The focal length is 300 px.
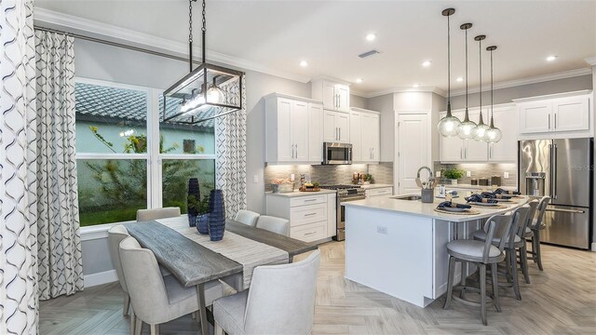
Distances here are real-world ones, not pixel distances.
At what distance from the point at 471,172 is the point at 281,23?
204 inches

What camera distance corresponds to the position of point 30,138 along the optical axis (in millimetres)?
2281

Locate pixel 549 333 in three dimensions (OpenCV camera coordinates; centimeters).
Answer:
(201, 133, 240)

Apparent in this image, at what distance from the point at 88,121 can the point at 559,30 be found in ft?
18.6

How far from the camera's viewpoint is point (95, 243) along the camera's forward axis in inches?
136

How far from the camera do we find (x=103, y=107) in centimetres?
362

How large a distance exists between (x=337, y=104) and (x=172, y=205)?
11.0 feet

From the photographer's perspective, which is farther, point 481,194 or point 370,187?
point 370,187

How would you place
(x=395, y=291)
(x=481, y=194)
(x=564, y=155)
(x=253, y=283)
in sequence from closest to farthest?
(x=253, y=283) → (x=395, y=291) → (x=481, y=194) → (x=564, y=155)

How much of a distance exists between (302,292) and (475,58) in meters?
4.48

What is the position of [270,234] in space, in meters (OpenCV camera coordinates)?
(-0.23, 0.56, 2.47)

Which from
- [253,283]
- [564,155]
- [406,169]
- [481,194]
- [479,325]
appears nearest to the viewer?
[253,283]

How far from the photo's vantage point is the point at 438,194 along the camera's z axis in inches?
153

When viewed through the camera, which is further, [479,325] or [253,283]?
[479,325]

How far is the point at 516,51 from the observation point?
13.8 feet

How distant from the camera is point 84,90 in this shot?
347 centimetres

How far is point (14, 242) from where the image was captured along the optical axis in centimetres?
154

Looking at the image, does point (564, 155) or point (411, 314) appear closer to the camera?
point (411, 314)

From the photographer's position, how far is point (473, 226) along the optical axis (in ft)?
11.4

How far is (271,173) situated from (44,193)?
2.92 meters

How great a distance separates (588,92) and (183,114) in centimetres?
589

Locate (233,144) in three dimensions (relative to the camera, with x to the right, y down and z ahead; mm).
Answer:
(-939, -331, 4352)

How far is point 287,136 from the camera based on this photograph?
15.8ft
